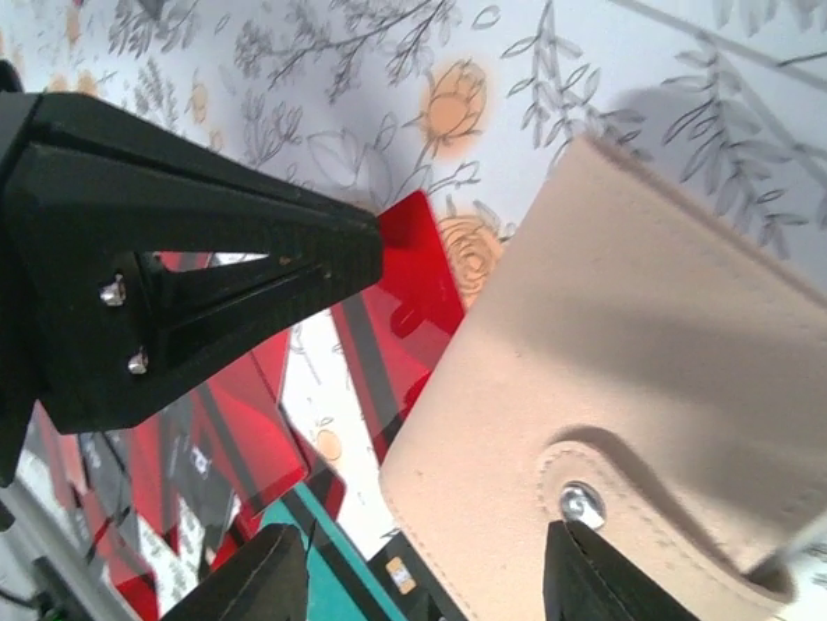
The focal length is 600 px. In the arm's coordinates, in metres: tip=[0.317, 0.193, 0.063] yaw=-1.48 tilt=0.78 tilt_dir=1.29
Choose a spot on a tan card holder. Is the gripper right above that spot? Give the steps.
Tan card holder: pixel (658, 390)
Spot straight below the gripper: (551, 485)
Error right in the image: about 0.018 m
Error up in the image: about 0.022 m
Image right, in the arm's axes = (cos(yaw), sin(yaw)) = (cos(-1.48), sin(-1.48)) = (0.091, -0.996)
Image up, in the arm's axes = (-sin(yaw), cos(yaw)) = (0.996, 0.091)
Move = error right * image right + error up * image up = 0.018 * (0.091, -0.996) + 0.022 * (0.996, 0.091) = (0.024, -0.016) m
Goal = tip + move = (0.317, 0.193) + (0.024, -0.016) = (0.341, 0.177) m
Length of the move = sqrt(0.024^2 + (-0.016)^2) = 0.029 m
Lined up (within 0.02 m)? 0.029 >= 0.02, so no
